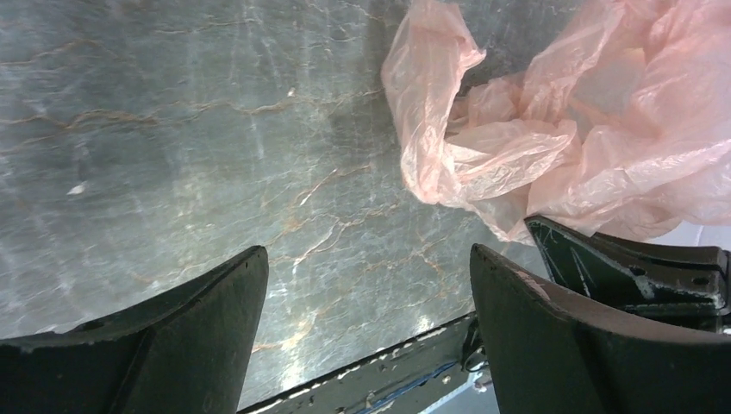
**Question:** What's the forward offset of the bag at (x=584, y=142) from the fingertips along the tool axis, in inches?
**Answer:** 4 inches

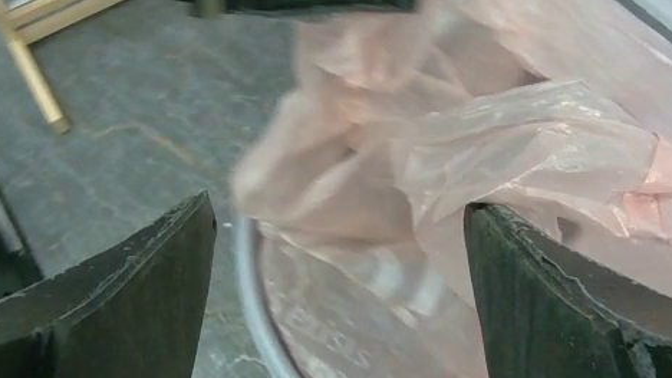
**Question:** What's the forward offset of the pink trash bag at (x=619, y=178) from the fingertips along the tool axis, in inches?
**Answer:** 2 inches

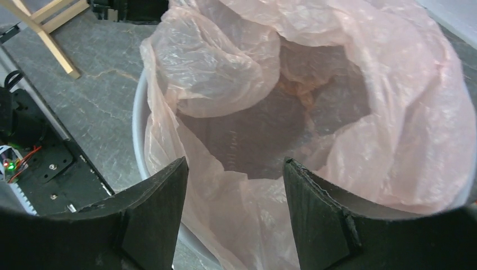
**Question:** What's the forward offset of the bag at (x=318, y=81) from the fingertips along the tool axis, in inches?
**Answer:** 6 inches

